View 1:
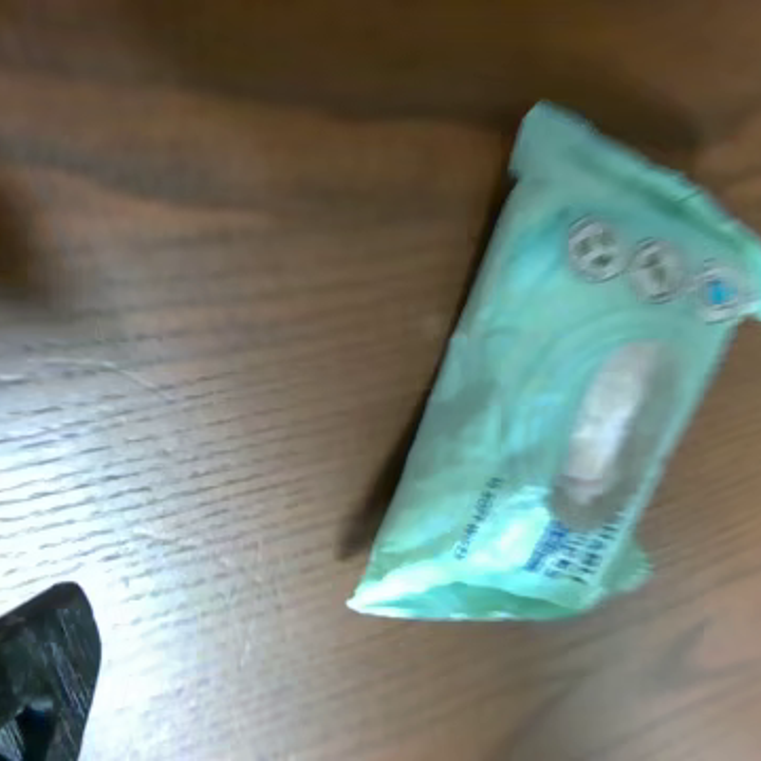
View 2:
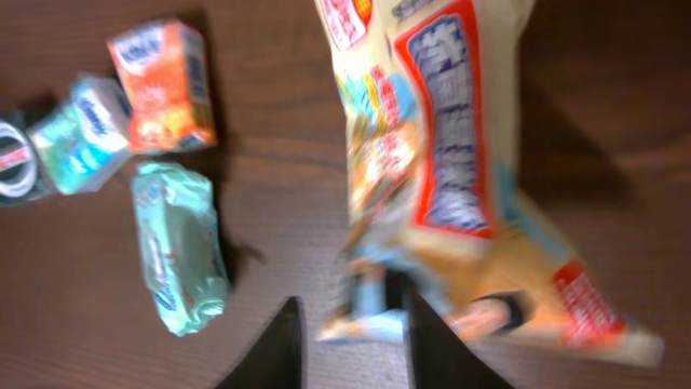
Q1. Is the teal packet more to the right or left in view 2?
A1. Left

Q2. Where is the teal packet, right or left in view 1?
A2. Right

